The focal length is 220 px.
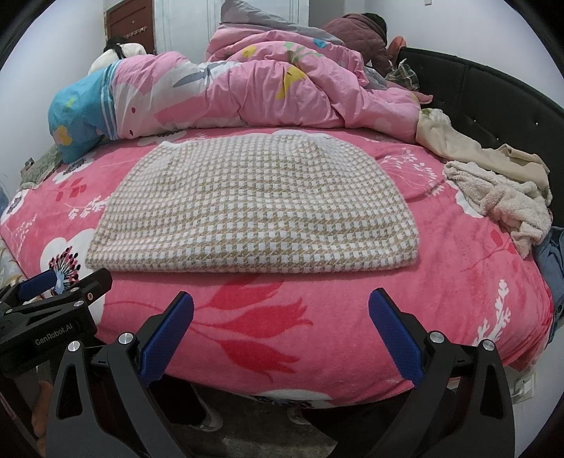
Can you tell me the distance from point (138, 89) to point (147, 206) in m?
0.474

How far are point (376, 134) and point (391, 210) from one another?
415mm

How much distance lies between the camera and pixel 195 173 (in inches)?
11.72

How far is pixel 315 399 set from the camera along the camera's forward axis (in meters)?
0.201

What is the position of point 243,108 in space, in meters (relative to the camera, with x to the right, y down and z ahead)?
(-0.099, -0.345, 0.524)

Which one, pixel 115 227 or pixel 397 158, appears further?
pixel 397 158

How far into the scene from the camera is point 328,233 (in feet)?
0.837

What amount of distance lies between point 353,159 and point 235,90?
378mm

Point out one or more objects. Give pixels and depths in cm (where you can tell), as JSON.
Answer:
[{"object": "bunched pink quilt", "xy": [246, 81], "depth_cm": 47.6}, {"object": "black headboard", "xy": [494, 102]}, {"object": "fluffy towel", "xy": [494, 190]}]

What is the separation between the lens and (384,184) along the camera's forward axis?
0.952 feet

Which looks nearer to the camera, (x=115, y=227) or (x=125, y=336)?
(x=125, y=336)

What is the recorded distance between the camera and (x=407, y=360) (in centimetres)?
6.1

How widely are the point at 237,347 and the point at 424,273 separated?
24.1 cm

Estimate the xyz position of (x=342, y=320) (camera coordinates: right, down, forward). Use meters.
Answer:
(0.066, 0.091, 0.208)

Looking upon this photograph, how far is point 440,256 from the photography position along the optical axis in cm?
24.7

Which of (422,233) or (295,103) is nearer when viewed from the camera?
(422,233)

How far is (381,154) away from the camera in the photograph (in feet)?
1.441

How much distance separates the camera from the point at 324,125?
1.789 feet
